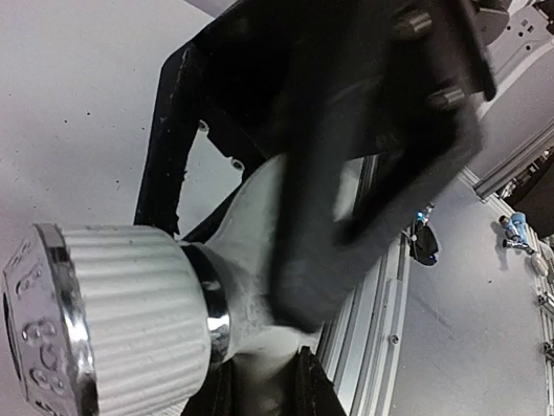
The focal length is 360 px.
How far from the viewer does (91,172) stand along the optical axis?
328mm

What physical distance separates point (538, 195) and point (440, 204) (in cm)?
87.0

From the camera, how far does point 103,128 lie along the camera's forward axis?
0.362m

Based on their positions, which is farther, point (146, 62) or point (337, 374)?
point (146, 62)

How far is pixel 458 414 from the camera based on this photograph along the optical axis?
1.206ft

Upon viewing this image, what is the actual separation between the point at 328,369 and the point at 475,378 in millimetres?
260

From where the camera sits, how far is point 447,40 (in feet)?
0.232

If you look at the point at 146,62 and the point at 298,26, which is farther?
the point at 146,62

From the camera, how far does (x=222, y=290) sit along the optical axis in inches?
2.79

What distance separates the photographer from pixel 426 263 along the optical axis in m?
0.486

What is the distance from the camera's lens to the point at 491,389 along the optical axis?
0.418 meters

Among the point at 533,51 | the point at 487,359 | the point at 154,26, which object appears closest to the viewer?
the point at 533,51

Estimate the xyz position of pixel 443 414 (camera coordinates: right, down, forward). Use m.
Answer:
(0.205, 0.256, 0.358)

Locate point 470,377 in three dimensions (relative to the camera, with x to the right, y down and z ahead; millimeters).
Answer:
(270, 239, 411)

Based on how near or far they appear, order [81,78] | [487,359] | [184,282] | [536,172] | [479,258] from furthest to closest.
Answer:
[536,172], [479,258], [487,359], [81,78], [184,282]

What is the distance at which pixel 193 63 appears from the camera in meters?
0.108

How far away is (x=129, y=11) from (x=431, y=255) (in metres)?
0.628

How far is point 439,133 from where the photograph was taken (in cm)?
8.4

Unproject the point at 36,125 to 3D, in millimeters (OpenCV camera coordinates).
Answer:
(-261, -86, 319)

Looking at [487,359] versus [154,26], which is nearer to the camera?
[487,359]

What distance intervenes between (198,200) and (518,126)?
2.085 feet

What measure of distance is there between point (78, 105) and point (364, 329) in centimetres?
41.6

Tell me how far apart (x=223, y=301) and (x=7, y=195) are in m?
0.313
